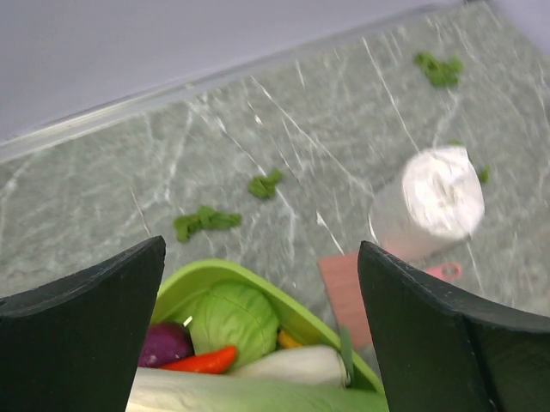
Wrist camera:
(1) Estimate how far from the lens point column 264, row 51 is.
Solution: 23.6 in
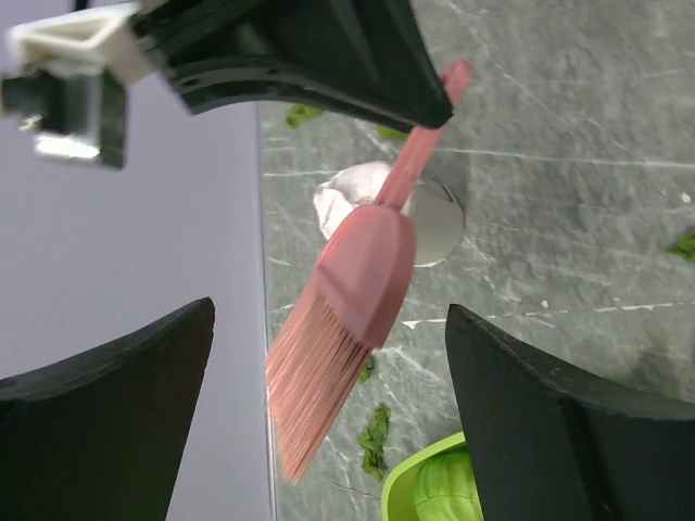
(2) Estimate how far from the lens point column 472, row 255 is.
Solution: 18.5 in
